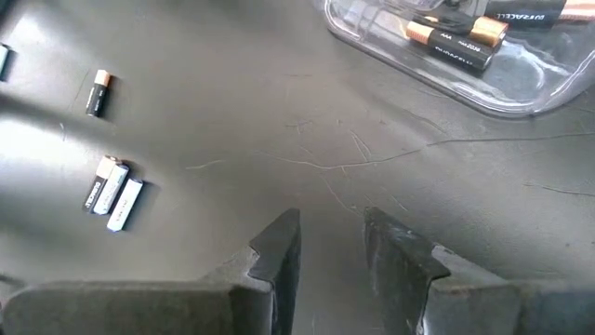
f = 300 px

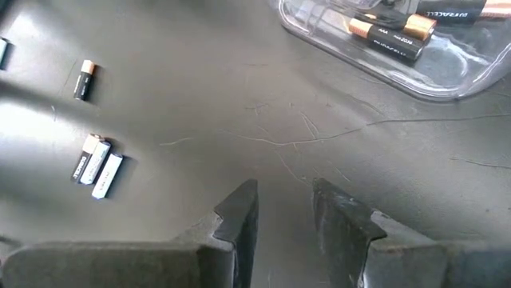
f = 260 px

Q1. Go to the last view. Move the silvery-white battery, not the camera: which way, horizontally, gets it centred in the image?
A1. right

